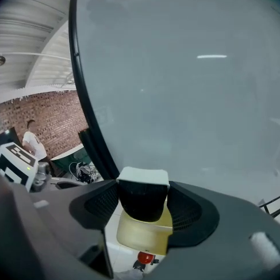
How much distance separates the camera from pixel (80, 114)? In mm, please. Leave out the unit.
2850
In this picture, how far from the camera is pixel (115, 82)? In mm, please. Leave out the unit.
83
Looking at this photo, what's the depth of pixel (143, 93)? In mm, please. Leave out the unit.
81
Estimate how far from the lens pixel (136, 125) is. In mm, please. Leave out the unit.
100
Depth of pixel (148, 107) from the viewer? In mm, please. Leave out the unit.
87
